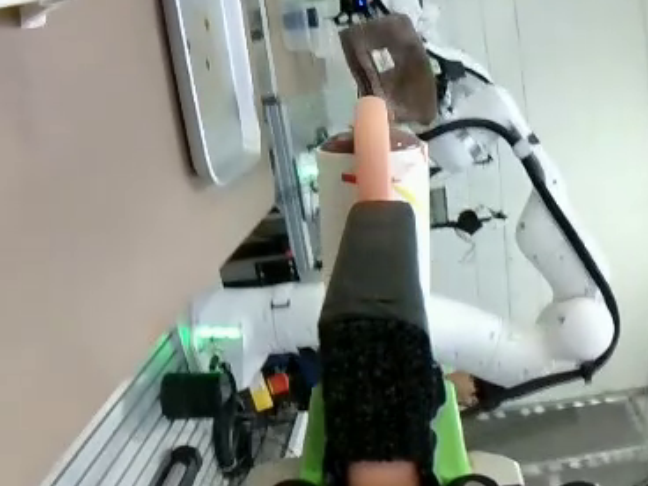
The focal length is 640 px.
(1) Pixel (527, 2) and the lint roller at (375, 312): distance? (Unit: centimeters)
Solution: approx. 388.1cm
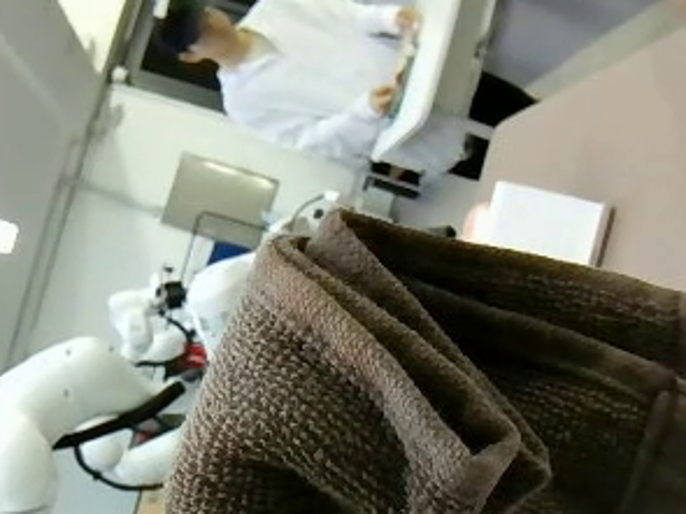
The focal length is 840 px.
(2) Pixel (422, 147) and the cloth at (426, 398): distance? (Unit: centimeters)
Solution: approx. 208.5cm
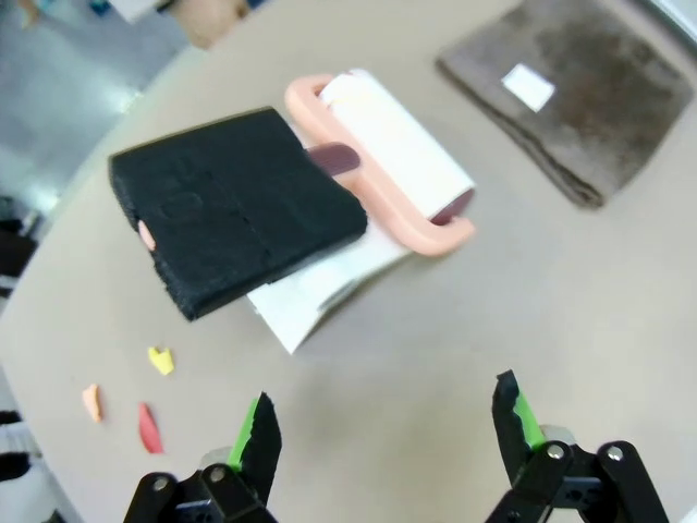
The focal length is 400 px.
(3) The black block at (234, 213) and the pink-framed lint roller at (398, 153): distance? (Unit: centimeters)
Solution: approx. 10.0cm
